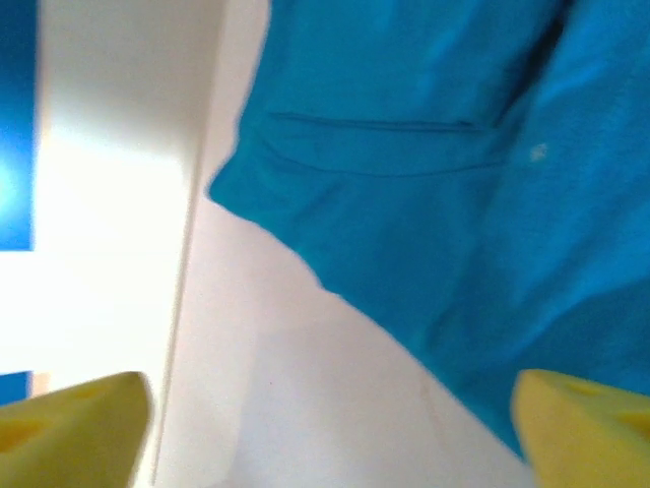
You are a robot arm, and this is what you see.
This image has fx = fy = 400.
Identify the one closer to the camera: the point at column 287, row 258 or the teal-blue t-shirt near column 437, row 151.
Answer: The teal-blue t-shirt near column 437, row 151.
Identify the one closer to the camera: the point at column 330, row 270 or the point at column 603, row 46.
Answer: The point at column 603, row 46.
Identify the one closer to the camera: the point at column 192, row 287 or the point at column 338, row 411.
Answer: The point at column 338, row 411.
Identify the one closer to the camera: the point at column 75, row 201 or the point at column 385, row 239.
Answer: The point at column 385, row 239.
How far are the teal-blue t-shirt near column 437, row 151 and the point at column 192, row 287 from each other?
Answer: 11.9 in.
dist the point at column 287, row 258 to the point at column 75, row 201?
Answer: 8.7 in.
